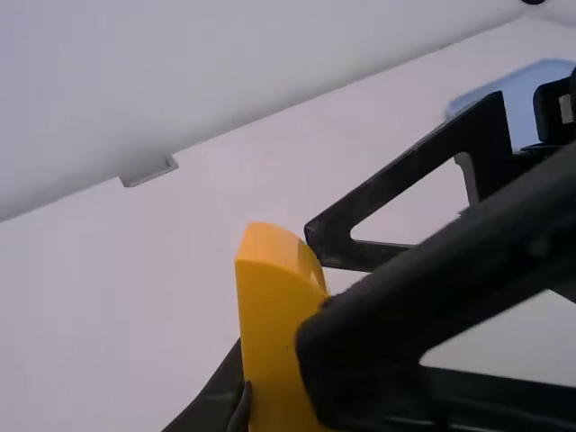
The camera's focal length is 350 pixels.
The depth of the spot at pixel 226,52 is 16.8 in.
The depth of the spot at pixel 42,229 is 14.3 in.
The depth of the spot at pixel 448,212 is 14.1 in.
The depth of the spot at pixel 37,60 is 12.9 in.
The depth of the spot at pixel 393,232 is 13.5 in.
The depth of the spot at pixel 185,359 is 10.5 in.
